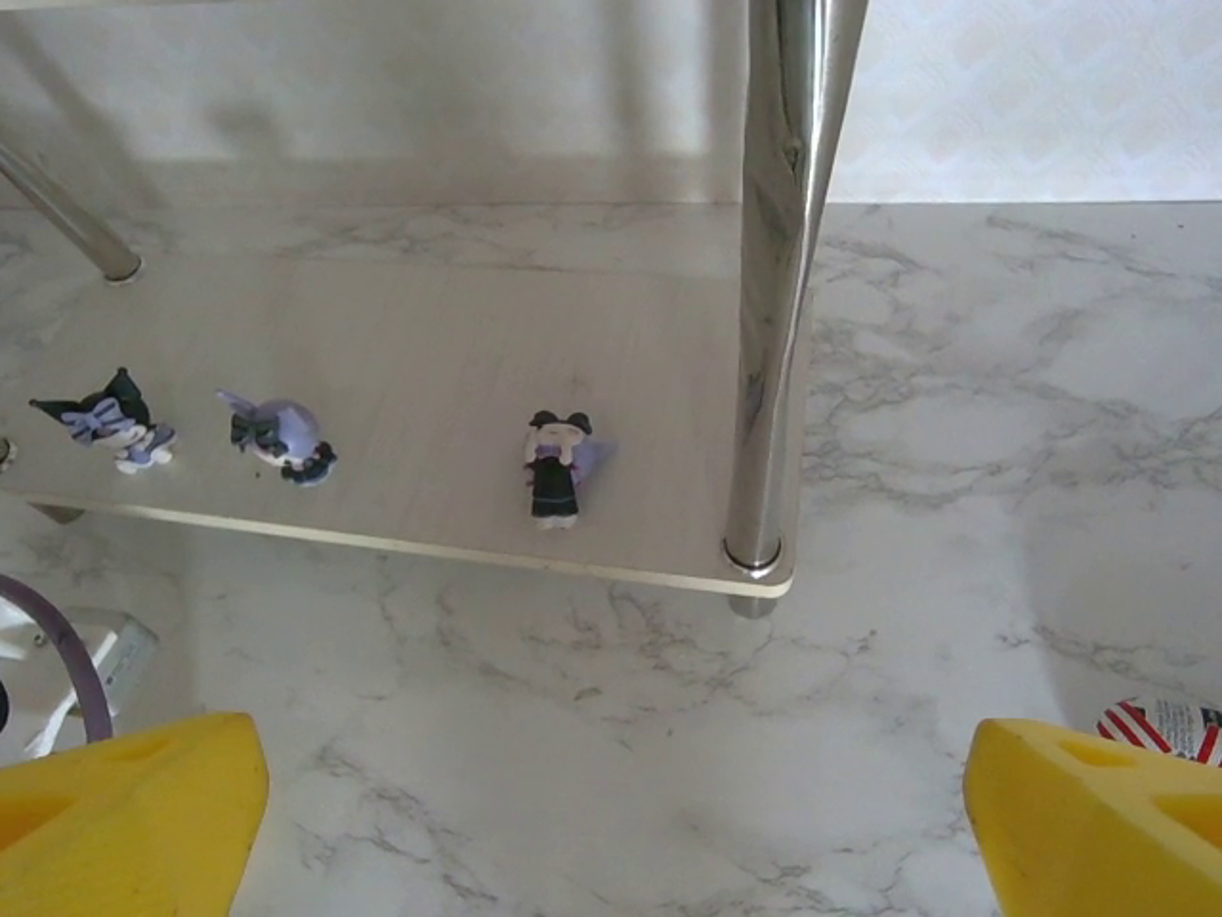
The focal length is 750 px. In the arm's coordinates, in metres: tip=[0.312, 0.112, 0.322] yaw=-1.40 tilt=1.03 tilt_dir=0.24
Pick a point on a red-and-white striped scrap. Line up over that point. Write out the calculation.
Red-and-white striped scrap: pixel (1163, 726)
Where the gripper would land: (690, 912)
Error right in the picture ~ 0.214 m
Error up in the picture ~ 0.070 m
Picture right, in the arm's axes = (cos(yaw), sin(yaw)) = (cos(-1.40), sin(-1.40)) = (0.170, -0.985)
Picture up, in the arm's axes = (-sin(yaw), cos(yaw)) = (0.985, 0.170)
Move = error right * picture right + error up * picture up = 0.214 * (0.170, -0.985) + 0.070 * (0.985, 0.170) = (0.105, -0.199) m
New position = tip + move = (0.312, 0.112) + (0.105, -0.199) = (0.417, -0.087) m
Length of the move = sqrt(0.105**2 + (-0.199)**2) = 0.225 m
Already lined up (within 0.02 m)? 0.225 >= 0.02, so no
